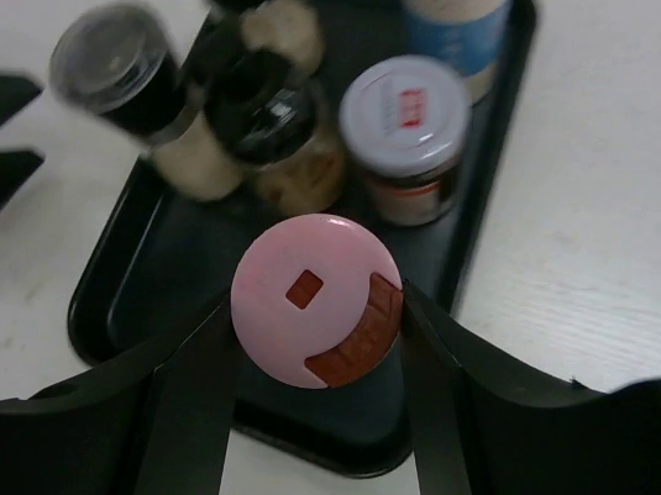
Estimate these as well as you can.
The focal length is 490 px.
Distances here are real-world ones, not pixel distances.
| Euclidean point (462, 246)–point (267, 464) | 7.0 in |
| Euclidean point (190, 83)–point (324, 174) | 3.6 in |
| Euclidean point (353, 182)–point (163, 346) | 9.8 in |
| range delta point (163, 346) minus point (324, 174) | -7.6 in |
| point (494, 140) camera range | 12.0 in |
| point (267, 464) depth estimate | 11.6 in |
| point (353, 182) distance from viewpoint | 13.1 in |
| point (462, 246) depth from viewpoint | 11.8 in |
